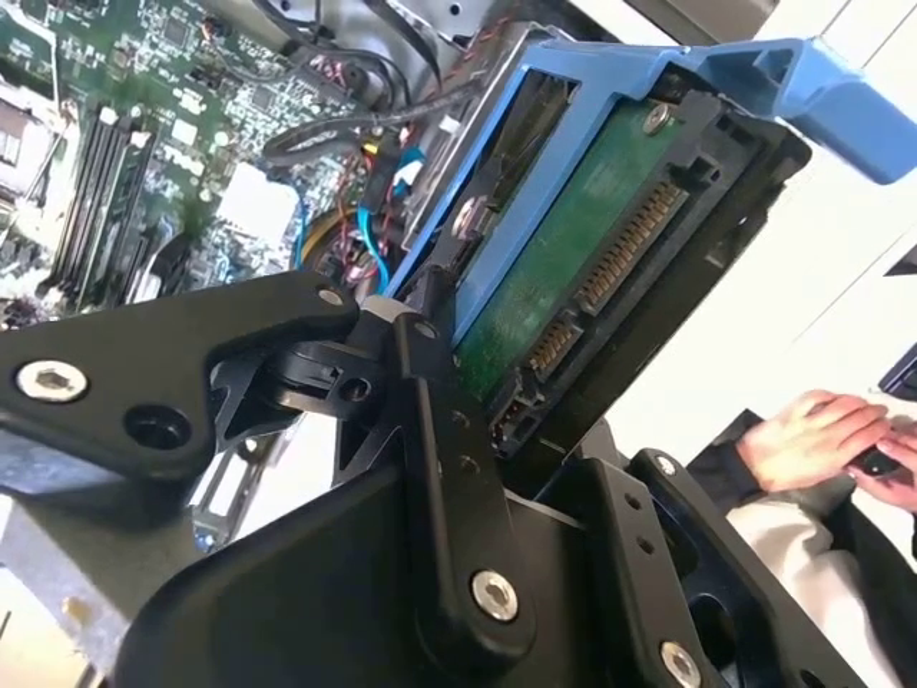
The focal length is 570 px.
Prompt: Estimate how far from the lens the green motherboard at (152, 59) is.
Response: 0.345 m

